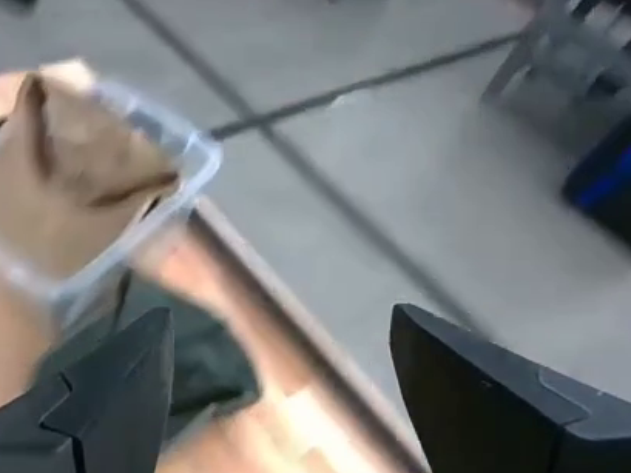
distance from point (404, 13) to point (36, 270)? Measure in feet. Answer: Approximately 11.8 ft
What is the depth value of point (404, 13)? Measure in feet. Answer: Approximately 11.6 ft
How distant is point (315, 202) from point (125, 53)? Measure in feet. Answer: Approximately 3.8 ft
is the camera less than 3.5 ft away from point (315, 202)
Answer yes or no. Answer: No
